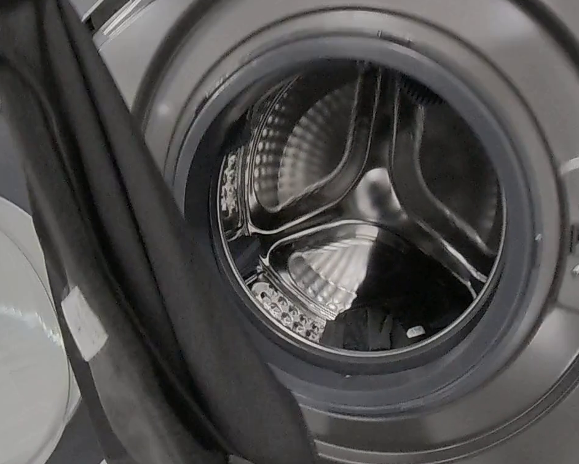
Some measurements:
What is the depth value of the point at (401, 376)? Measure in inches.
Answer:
Roughly 11.0 in.
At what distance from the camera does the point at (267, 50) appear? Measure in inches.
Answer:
Roughly 9.5 in.
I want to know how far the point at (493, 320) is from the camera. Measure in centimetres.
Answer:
Roughly 21.6 cm.
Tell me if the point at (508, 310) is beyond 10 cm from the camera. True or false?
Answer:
True.
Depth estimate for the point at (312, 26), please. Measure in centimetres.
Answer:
Roughly 22.6 cm.
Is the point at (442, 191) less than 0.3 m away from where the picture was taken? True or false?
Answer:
False.
